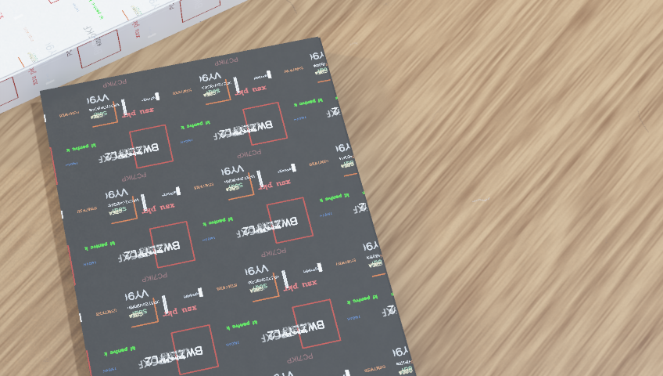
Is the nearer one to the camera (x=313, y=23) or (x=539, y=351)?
(x=539, y=351)

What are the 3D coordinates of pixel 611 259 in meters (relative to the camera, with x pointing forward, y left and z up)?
(0.817, -0.127, -0.033)

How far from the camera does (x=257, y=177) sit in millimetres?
828

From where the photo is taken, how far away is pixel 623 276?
81.2 centimetres

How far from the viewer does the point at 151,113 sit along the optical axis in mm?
847

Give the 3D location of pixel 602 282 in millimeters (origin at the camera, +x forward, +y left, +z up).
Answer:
(811, -122, -43)

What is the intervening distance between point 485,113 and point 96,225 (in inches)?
7.63

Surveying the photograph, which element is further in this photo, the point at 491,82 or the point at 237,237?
the point at 491,82

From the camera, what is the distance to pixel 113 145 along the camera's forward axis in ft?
2.75

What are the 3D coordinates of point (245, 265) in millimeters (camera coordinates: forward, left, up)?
(803, 39, -35)

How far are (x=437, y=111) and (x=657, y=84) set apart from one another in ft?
0.35

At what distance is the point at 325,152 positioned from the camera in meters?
0.83

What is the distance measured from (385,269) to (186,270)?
89mm

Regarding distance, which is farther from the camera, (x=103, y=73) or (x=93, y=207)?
(x=103, y=73)

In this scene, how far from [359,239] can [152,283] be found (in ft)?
0.31

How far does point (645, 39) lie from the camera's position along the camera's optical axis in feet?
2.89

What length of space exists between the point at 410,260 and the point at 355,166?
0.169 ft

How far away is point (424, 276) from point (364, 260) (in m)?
0.03

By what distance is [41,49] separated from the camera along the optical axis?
0.85 metres

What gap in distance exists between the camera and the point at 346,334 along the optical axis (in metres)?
0.78

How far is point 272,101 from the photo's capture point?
2.789ft
